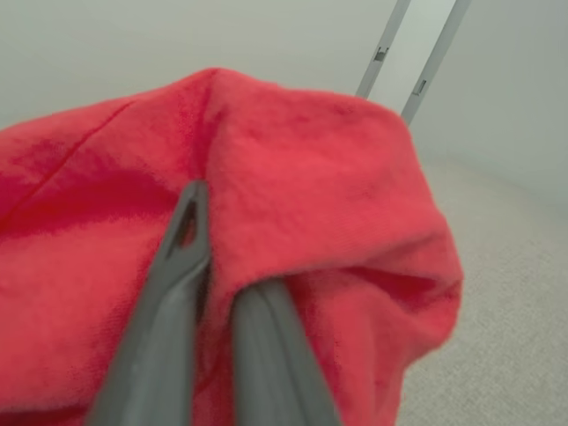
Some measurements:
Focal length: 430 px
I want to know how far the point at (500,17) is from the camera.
98.7 cm from the camera.
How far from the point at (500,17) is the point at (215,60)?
I get 67.5 cm.
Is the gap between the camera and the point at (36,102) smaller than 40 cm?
no
